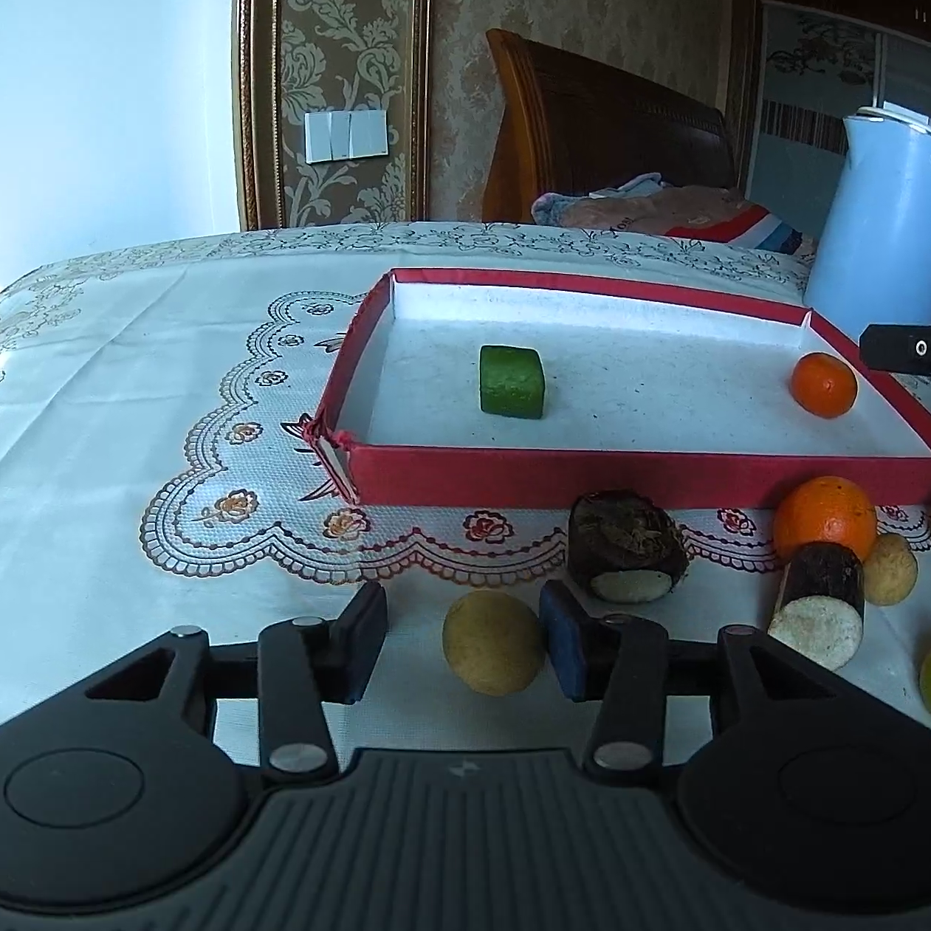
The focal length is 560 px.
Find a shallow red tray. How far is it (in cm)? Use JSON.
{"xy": [646, 481], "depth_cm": 20.0}
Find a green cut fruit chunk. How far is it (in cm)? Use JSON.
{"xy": [511, 382], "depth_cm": 24.5}
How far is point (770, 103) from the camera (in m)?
2.586
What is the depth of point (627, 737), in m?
0.063
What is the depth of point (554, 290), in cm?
34.4
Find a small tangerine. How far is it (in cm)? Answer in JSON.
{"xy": [823, 385], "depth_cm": 27.0}
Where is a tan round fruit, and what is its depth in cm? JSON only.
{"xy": [492, 641], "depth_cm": 12.9}
